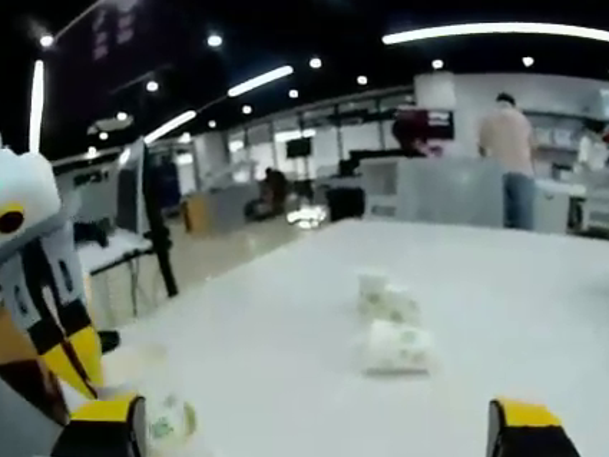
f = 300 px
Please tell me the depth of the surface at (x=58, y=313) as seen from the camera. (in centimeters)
16.0 cm
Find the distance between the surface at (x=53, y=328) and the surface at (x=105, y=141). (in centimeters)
664.2 cm
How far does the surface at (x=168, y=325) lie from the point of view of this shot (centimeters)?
55.0 cm
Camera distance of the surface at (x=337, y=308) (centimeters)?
54.3 cm
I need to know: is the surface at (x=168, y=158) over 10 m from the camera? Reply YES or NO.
NO
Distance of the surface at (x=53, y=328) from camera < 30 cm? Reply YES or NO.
YES
